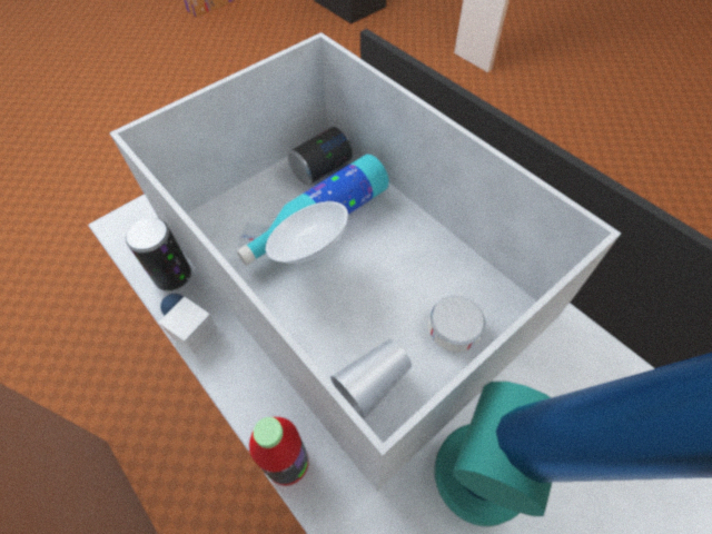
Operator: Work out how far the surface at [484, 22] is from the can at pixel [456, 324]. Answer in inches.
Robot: ~80.2 inches
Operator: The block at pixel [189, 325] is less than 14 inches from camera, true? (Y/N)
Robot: N
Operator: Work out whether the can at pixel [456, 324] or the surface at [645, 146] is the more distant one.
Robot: the surface at [645, 146]
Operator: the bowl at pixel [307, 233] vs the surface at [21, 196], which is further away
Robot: the surface at [21, 196]
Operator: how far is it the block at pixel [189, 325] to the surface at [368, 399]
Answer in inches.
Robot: ~11.5 inches
